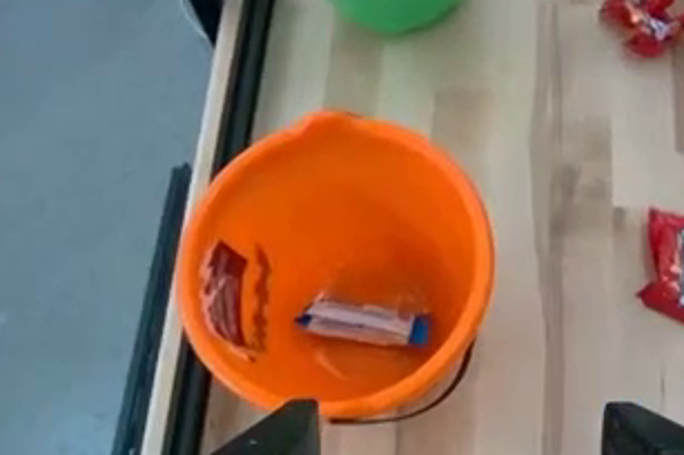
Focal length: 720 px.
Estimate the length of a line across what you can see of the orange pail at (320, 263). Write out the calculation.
Actual span ≈ 17.1 cm
Edges: (181, 237), (492, 296)
Span in the image = √((492 - 181)² + (296 - 237)²) = 317 px
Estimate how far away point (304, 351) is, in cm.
48.3
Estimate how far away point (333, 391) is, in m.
0.467
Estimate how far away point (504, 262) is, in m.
0.508
